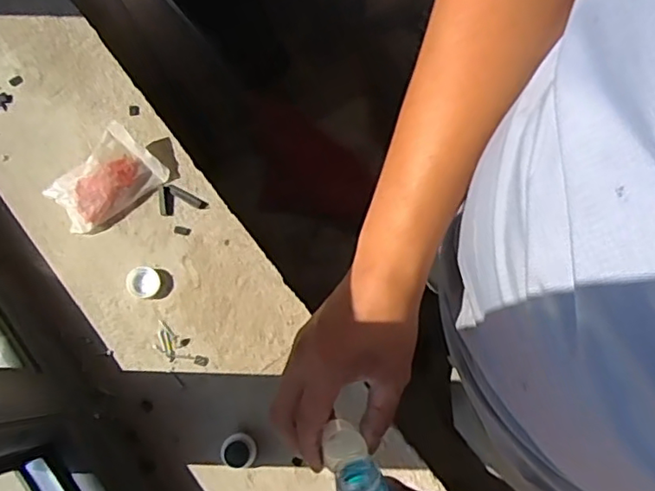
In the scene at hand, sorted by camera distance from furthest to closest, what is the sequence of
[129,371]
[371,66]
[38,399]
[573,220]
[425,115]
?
[371,66] → [129,371] → [38,399] → [425,115] → [573,220]

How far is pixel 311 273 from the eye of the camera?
1.470 meters

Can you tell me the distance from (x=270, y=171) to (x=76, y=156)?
0.793 m

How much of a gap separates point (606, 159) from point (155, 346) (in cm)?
47.1

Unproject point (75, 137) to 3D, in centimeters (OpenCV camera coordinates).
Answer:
(-26.3, -11.4, 61.6)

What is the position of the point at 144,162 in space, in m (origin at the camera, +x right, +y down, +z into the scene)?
(-0.187, -0.086, 0.604)

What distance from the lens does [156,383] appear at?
57.4 cm

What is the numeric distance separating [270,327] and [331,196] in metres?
0.886

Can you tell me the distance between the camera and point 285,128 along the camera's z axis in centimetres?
138.0

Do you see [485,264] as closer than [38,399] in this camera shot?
Yes

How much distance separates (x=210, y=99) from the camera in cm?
132.2

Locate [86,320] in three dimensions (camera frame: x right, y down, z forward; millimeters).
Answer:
(-242, 75, 593)

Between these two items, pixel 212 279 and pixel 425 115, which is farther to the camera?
pixel 212 279

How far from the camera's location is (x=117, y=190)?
0.592m

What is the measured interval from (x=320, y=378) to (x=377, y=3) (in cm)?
128.2

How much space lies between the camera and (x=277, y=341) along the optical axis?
58.7 centimetres

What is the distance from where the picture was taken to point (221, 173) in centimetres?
135.6

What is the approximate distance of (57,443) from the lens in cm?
50.3

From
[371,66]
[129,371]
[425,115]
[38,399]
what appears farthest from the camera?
[371,66]

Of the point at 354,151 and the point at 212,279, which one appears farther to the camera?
the point at 354,151

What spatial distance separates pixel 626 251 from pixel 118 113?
55.3cm

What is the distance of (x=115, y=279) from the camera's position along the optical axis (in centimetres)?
59.1

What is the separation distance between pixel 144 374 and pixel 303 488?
0.188 m
